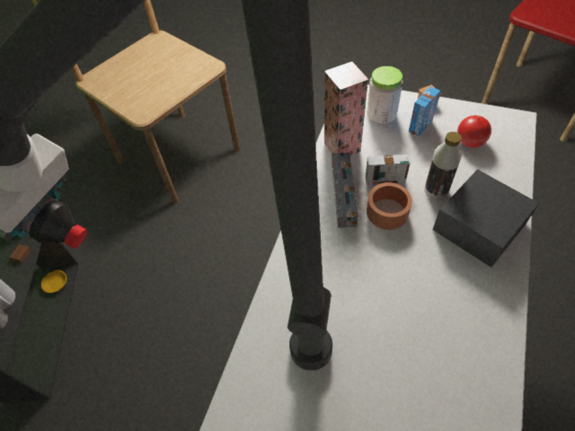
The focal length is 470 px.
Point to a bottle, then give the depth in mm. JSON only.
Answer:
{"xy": [444, 167], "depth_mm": 987}

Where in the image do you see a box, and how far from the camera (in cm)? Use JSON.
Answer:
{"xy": [387, 169], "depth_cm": 106.6}

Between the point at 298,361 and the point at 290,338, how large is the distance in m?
0.046

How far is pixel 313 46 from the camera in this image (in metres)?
2.608

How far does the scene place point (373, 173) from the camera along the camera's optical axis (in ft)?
3.535

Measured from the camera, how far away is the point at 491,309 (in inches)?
35.98

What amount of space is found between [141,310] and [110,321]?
0.116 metres

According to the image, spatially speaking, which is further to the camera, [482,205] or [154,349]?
[154,349]

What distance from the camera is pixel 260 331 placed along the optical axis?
0.912 m

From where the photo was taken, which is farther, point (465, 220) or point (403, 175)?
point (403, 175)

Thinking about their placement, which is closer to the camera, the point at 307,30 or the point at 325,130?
the point at 307,30

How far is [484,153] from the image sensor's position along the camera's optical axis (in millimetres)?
1147

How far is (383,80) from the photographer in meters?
1.134

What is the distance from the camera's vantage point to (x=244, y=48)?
2632 millimetres

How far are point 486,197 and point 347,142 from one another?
1.098ft

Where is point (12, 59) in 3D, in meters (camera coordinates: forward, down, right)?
(0.369, -0.122, -0.215)

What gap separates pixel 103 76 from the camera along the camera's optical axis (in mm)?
1805

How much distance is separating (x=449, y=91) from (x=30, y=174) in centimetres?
218.9

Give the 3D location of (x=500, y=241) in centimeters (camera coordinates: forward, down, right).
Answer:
(91.4, 5.1, 41.3)
